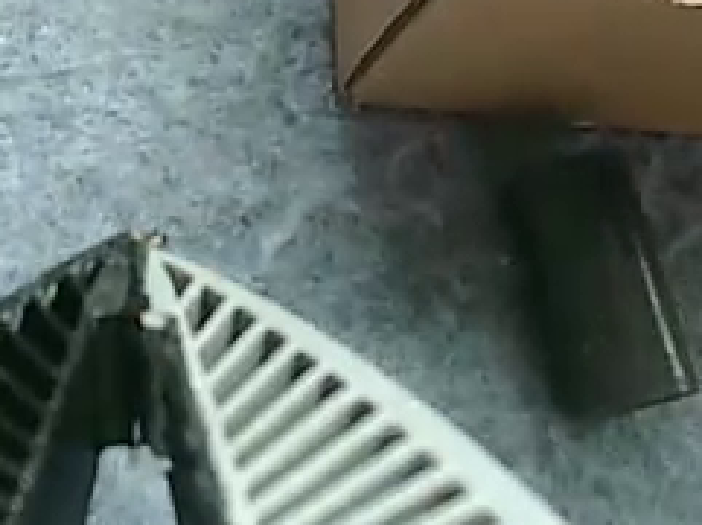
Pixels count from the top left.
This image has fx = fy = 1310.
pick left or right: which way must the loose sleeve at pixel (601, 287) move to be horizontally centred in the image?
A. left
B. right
A. left
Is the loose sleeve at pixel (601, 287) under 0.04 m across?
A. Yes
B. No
A. Yes
